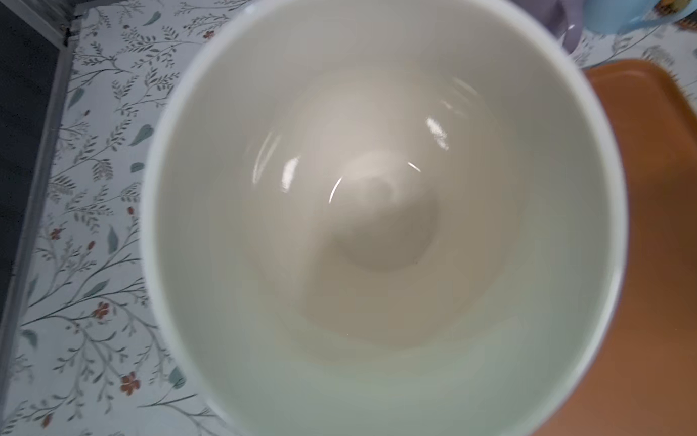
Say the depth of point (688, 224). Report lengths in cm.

Around 27.2 cm

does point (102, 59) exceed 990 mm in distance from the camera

No

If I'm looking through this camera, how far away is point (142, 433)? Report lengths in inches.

Around 12.2 in

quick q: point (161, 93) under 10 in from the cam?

No

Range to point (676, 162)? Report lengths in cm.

Around 28.8 cm

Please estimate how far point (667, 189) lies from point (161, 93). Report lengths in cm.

Around 54.0 cm

